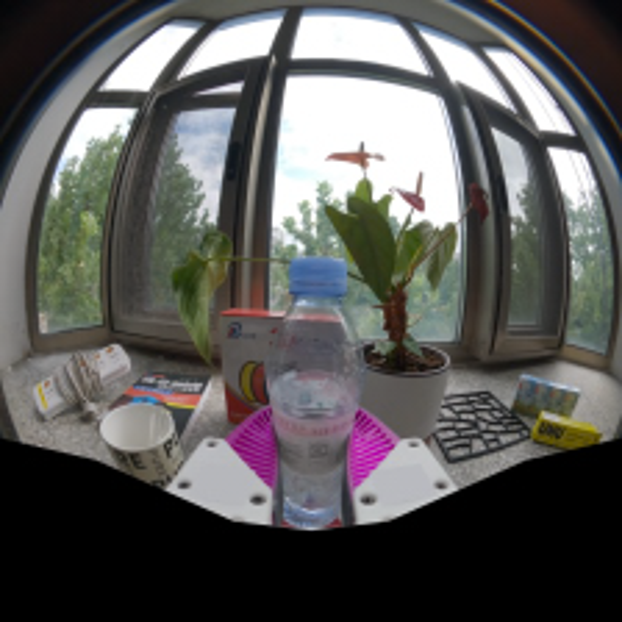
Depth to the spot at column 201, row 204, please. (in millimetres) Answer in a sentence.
The camera is separated from the spot at column 201, row 204 by 656 mm.
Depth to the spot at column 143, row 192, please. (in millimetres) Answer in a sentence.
The camera is separated from the spot at column 143, row 192 by 654 mm.
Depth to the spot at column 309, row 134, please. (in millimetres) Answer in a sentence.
The camera is separated from the spot at column 309, row 134 by 636 mm.
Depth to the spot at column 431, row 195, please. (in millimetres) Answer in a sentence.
The camera is separated from the spot at column 431, row 195 by 653 mm.
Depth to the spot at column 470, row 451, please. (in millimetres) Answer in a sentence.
The camera is separated from the spot at column 470, row 451 by 291 mm.
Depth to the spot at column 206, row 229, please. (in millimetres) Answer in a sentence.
The camera is separated from the spot at column 206, row 229 by 669 mm.
